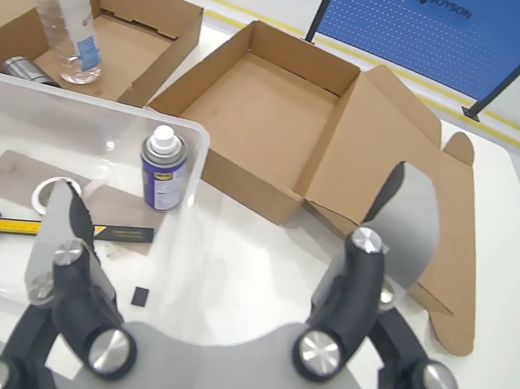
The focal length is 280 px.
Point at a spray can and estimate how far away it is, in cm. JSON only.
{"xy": [163, 152], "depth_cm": 24.8}
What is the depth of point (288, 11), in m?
2.124
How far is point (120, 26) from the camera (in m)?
0.521
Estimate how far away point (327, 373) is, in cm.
5.2
